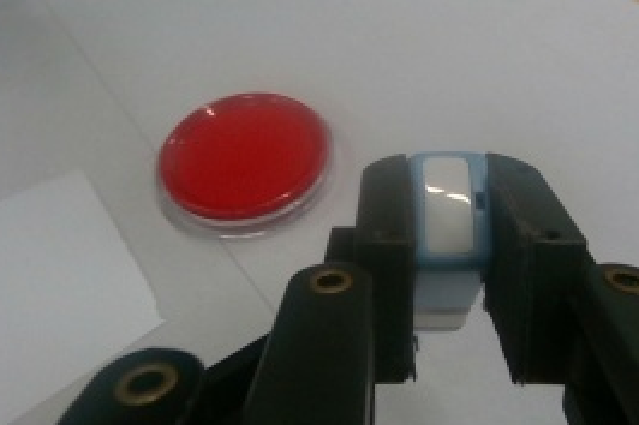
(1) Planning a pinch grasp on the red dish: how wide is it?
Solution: 75 millimetres
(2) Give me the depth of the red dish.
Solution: 234 millimetres
